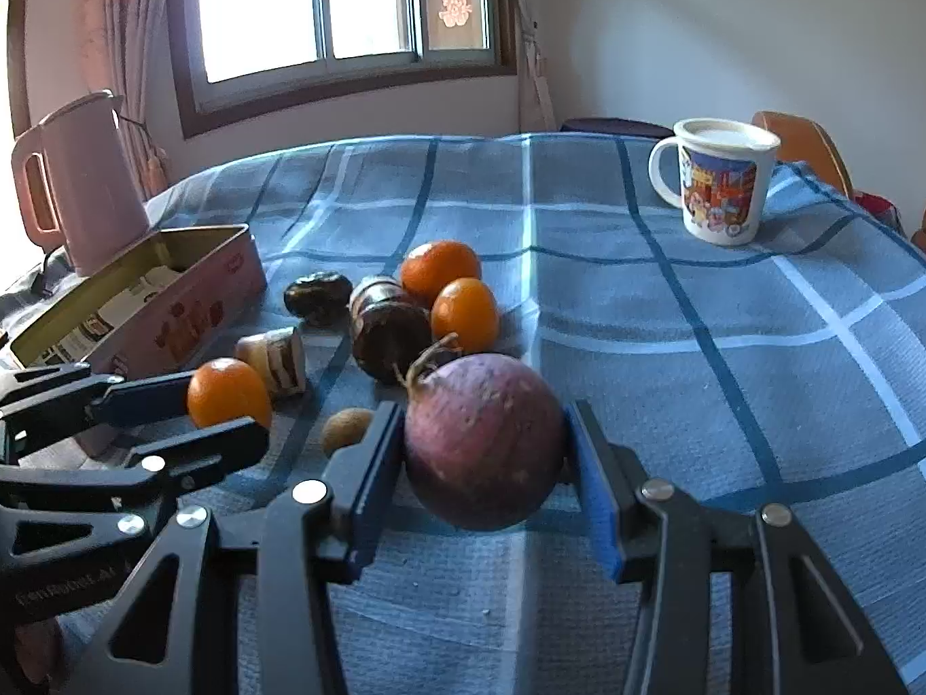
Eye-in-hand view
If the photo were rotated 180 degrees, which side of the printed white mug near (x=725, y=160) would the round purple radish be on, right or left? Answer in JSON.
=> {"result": "right"}
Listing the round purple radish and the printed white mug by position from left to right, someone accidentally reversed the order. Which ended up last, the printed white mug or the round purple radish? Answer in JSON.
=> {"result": "the round purple radish"}
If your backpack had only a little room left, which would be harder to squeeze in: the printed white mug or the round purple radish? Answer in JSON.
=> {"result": "the printed white mug"}
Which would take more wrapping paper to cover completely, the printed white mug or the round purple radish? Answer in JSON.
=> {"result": "the printed white mug"}
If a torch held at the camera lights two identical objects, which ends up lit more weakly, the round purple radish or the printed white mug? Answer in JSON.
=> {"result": "the printed white mug"}
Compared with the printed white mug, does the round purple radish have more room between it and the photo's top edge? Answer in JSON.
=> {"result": "yes"}
